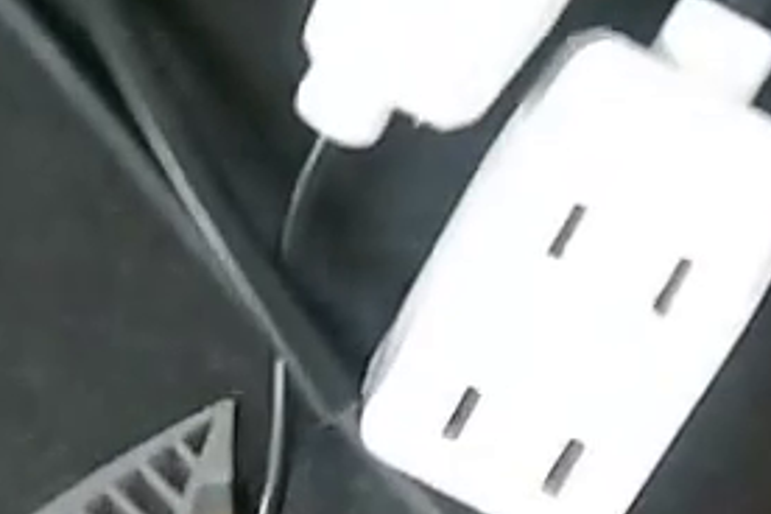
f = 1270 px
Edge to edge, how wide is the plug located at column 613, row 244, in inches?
~1.2 in

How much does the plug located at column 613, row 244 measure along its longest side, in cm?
~5.7 cm

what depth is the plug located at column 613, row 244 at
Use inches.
~5.0 in

